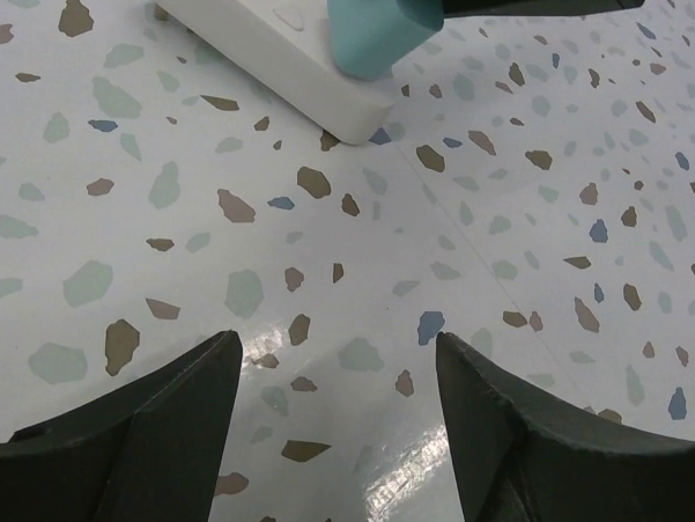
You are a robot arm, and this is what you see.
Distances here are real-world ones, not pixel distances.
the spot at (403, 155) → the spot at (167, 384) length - 184 millimeters
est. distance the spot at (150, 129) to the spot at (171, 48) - 52 millimeters
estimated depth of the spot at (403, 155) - 245 millimeters
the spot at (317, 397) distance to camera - 181 millimeters
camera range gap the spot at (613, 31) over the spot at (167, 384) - 266 millimeters
